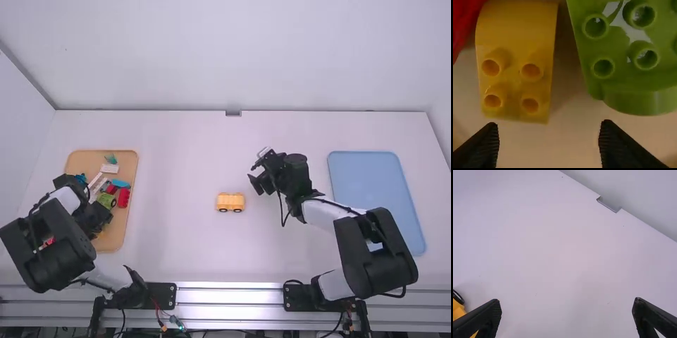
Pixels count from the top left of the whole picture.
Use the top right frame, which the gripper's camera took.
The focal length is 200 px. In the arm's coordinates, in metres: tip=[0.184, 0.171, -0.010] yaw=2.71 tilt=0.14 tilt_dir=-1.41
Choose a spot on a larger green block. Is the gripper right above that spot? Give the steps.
Larger green block: at (636, 33)
Where the gripper would land: (552, 104)
Error right in the image ~ 0.033 m
Error up in the image ~ 0.048 m
Image right, in the arm's axes = (cos(yaw), sin(yaw)) = (cos(2.71), sin(2.71)) = (-0.908, 0.418)
Image up, in the arm's axes = (-sin(yaw), cos(yaw)) = (-0.418, -0.908)
Move = error right * image right + error up * image up = 0.033 * (-0.908, 0.418) + 0.048 * (-0.418, -0.908) = (-0.050, -0.030) m
Goal = tip + move = (0.184, 0.171) + (-0.050, -0.030) = (0.134, 0.141) m
Distance to move = sqrt((-0.050)**2 + (-0.030)**2) = 0.058 m
Lined up (within 0.02 m)? 0.058 >= 0.02, so no
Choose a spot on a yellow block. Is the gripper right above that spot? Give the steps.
Yellow block: at (516, 64)
Where the gripper would land: (552, 104)
Error right in the image ~ -0.013 m
Error up in the image ~ 0.035 m
Image right, in the arm's axes = (cos(yaw), sin(yaw)) = (cos(2.71), sin(2.71)) = (-0.908, 0.418)
Image up, in the arm's axes = (-sin(yaw), cos(yaw)) = (-0.418, -0.908)
Move = error right * image right + error up * image up = -0.013 * (-0.908, 0.418) + 0.035 * (-0.418, -0.908) = (-0.003, -0.037) m
Goal = tip + move = (0.184, 0.171) + (-0.003, -0.037) = (0.181, 0.134) m
Distance to move = sqrt((-0.003)**2 + (-0.037)**2) = 0.037 m
Lined up (within 0.02 m)? 0.037 >= 0.02, so no
